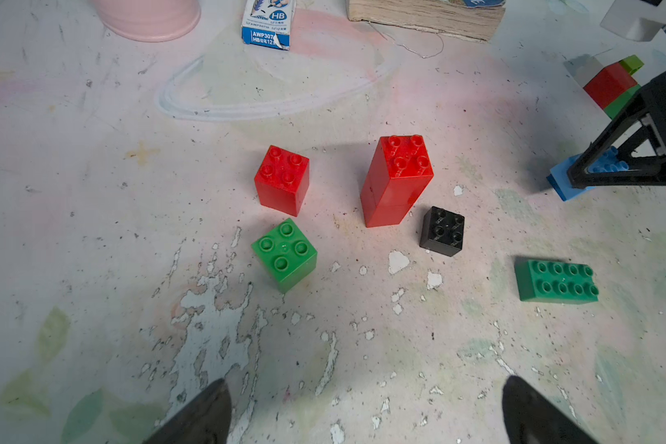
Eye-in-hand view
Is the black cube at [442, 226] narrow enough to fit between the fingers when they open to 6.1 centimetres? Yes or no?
Yes.
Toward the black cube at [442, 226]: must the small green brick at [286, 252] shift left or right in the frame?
Right.
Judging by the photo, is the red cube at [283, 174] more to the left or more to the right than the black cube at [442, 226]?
Left.
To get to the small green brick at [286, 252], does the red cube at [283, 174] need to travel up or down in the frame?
Down.
